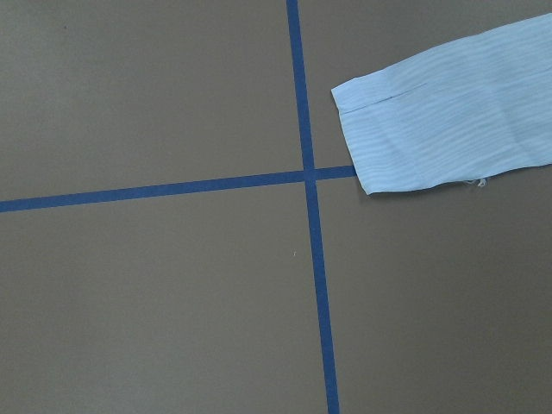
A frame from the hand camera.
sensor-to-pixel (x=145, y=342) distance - 35.3 cm
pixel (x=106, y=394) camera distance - 35.4 cm
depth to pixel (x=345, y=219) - 34.7 cm
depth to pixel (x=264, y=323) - 34.9 cm
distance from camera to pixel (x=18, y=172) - 36.2 cm
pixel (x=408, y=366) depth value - 34.2 cm
